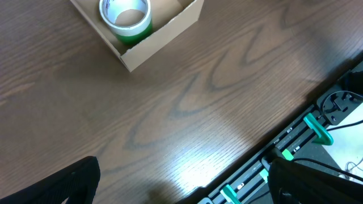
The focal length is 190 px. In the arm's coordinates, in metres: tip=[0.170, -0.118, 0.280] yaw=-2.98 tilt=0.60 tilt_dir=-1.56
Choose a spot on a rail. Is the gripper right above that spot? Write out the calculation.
Rail: pixel (295, 148)
Spot straight below the gripper: (168, 137)
Offset right in the picture ≈ 0.264 m
Offset up in the picture ≈ -0.022 m
Picture right, in the arm's axes = (cos(yaw), sin(yaw)) = (cos(-2.98), sin(-2.98)) = (-0.987, -0.161)
Picture up, in the arm's axes = (-sin(yaw), cos(yaw)) = (0.161, -0.987)
Move = offset right × picture right + offset up × picture up = 0.264 × (-0.987, -0.161) + (-0.022) × (0.161, -0.987) = (-0.264, -0.021) m
Goal = tip + move = (0.170, -0.118) + (-0.264, -0.021) = (-0.094, -0.139) m
Length of the move = √((-0.264)² + (-0.021)²) = 0.265 m
Lined up (within 0.02 m)? 0.265 ≥ 0.02, so no
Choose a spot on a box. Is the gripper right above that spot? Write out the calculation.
Box: pixel (165, 35)
Spot straight below the gripper: (168, 137)
Offset right in the picture ≈ -0.011 m
Offset up in the picture ≈ 0.193 m
Picture right, in the arm's axes = (cos(yaw), sin(yaw)) = (cos(-2.98), sin(-2.98)) = (-0.987, -0.161)
Picture up, in the arm's axes = (-sin(yaw), cos(yaw)) = (0.161, -0.987)
Move = offset right × picture right + offset up × picture up = -0.011 × (-0.987, -0.161) + 0.193 × (0.161, -0.987) = (0.042, -0.189) m
Goal = tip + move = (0.170, -0.118) + (0.042, -0.189) = (0.212, -0.307) m
Length of the move = √(0.042² + (-0.189)²) = 0.194 m
Lined up (within 0.02 m)? 0.194 ≥ 0.02, so no
